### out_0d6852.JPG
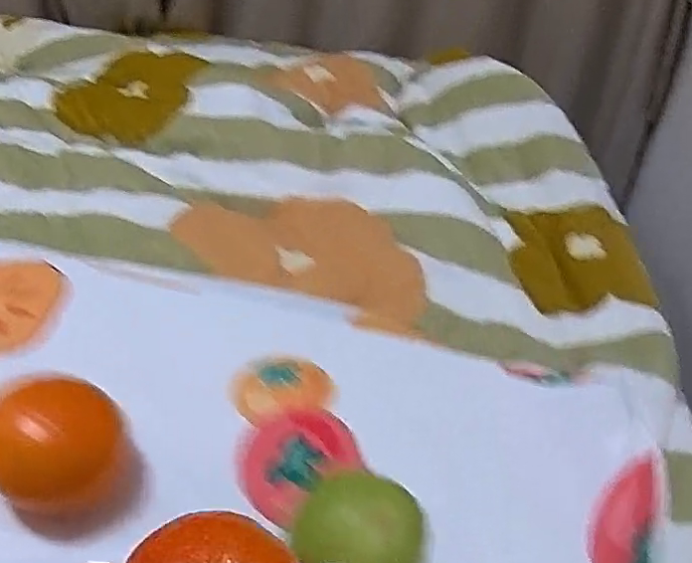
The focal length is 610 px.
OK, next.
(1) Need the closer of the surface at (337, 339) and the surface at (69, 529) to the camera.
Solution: The surface at (69, 529)
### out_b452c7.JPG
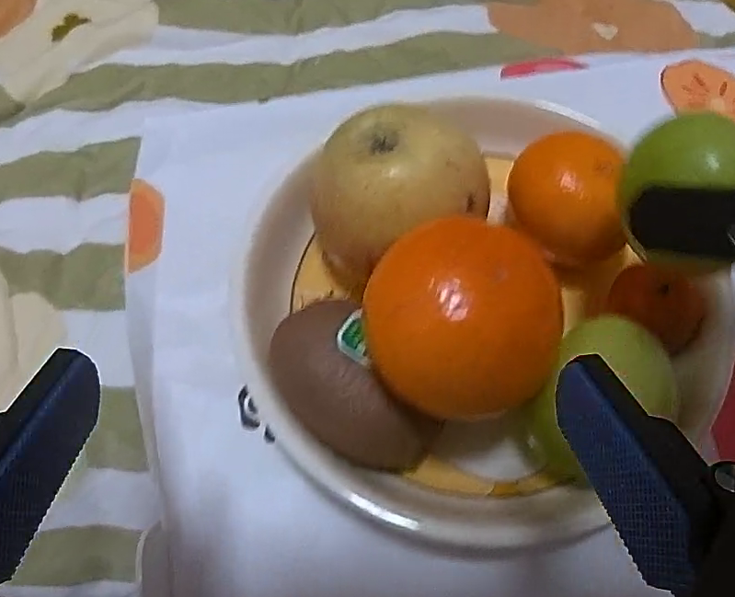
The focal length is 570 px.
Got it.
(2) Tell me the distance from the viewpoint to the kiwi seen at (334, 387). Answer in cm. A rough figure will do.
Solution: Roughly 17 cm
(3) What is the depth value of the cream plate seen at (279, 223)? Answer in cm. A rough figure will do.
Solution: Roughly 23 cm
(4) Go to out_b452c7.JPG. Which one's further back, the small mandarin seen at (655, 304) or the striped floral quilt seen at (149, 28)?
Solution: The striped floral quilt
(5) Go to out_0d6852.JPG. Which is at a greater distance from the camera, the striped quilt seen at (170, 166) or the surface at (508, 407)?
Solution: The striped quilt seen at (170, 166)
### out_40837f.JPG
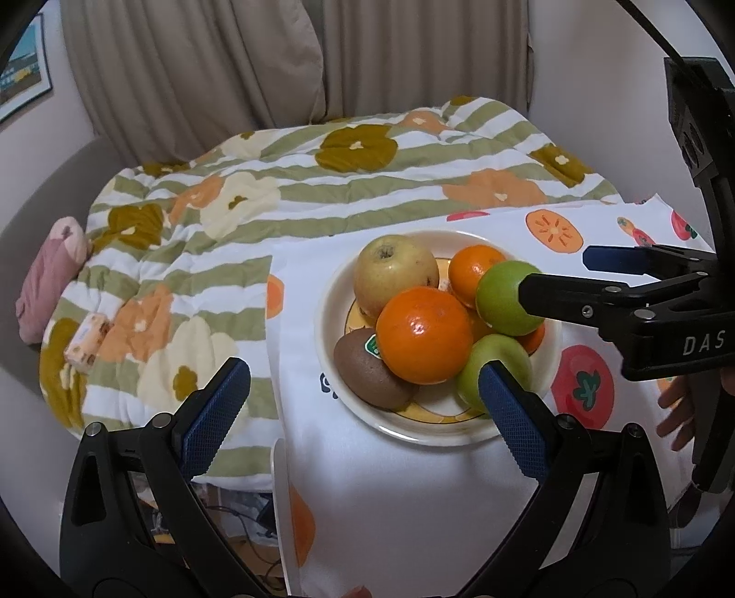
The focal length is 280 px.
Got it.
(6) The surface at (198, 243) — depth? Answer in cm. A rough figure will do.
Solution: Roughly 65 cm
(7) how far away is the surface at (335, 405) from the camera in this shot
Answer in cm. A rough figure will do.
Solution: Roughly 20 cm
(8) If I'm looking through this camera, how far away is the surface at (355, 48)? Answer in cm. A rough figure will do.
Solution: Roughly 87 cm
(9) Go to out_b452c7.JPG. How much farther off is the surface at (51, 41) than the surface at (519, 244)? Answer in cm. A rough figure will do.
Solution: Roughly 46 cm
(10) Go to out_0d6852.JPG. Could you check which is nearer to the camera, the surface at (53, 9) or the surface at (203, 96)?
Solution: The surface at (203, 96)
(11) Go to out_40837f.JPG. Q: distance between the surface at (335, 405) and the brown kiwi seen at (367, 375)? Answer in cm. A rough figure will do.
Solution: Roughly 5 cm
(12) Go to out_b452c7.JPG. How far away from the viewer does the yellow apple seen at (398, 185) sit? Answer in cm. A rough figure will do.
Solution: Roughly 19 cm
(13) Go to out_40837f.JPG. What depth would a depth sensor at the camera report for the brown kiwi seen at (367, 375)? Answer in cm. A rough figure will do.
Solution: Roughly 17 cm
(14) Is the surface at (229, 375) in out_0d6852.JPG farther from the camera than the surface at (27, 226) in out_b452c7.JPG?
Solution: No
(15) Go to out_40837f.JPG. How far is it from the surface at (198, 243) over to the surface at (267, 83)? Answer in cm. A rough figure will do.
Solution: Roughly 70 cm
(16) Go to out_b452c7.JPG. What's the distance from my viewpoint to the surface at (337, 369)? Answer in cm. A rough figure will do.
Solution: Roughly 17 cm
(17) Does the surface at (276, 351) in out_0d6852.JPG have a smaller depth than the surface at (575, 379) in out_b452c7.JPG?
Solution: No
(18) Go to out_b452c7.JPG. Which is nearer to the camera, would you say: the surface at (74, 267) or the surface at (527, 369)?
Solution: The surface at (527, 369)
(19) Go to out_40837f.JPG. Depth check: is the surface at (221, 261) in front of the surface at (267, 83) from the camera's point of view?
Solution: Yes
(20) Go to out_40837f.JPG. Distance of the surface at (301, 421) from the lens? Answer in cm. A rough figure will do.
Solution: Roughly 19 cm
